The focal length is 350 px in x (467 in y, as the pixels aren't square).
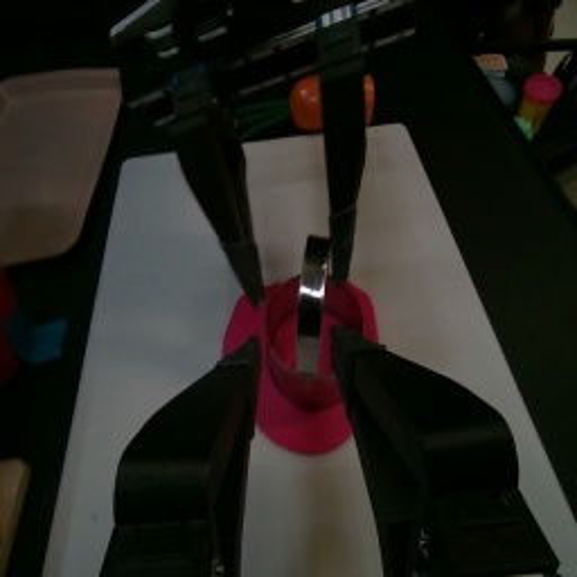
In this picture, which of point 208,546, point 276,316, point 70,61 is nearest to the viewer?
point 208,546

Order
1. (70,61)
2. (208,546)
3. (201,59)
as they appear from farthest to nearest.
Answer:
(70,61)
(201,59)
(208,546)

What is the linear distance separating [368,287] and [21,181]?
1.044 feet

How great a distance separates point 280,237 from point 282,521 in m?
0.153

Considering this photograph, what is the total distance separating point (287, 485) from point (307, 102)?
245 millimetres

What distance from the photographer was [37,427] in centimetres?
21.2

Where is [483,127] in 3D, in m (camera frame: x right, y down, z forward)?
(0.188, -0.117, 0.335)

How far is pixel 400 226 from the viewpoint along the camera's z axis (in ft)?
0.910

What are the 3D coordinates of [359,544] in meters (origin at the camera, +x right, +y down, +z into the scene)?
(0.036, 0.096, 0.177)

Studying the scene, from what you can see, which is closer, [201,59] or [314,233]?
[201,59]

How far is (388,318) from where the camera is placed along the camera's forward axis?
23.8 cm

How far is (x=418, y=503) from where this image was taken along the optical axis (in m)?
0.076

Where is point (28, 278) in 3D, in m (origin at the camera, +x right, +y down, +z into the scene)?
(-0.199, -0.006, 0.267)

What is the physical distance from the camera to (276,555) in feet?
0.575

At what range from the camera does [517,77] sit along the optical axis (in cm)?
60.3

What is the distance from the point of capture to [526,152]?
31.7cm

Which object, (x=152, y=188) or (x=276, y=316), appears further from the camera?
(x=152, y=188)

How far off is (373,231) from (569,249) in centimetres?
14.7

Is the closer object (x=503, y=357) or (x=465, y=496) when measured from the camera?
(x=465, y=496)

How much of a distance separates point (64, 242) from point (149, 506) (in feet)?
0.864

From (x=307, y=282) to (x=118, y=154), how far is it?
263mm

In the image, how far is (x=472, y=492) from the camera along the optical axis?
7.2cm

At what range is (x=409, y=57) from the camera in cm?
39.9
